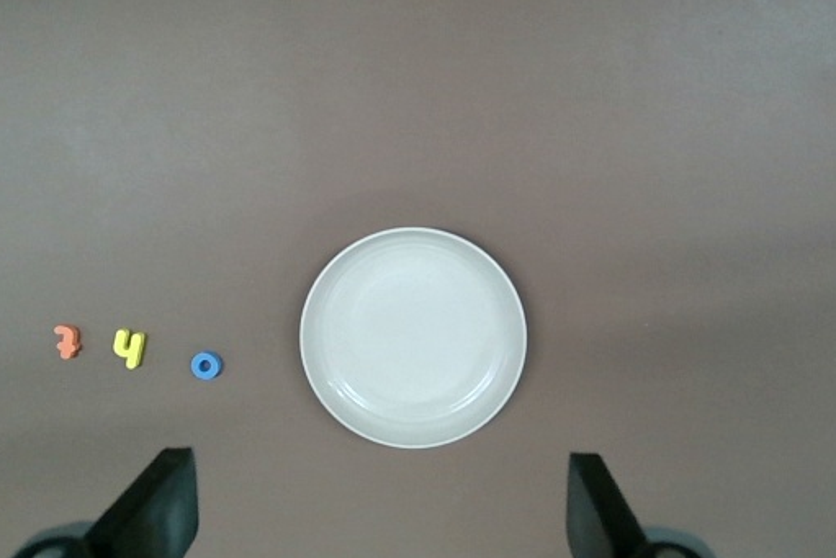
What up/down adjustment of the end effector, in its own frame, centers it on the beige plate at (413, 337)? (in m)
Go 0.080 meters down.
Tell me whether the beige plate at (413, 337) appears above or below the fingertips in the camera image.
The beige plate at (413, 337) appears above the fingertips in the camera image.
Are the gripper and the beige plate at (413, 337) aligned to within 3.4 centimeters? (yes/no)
No.
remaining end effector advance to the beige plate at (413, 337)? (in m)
The beige plate at (413, 337): 0.405 meters.
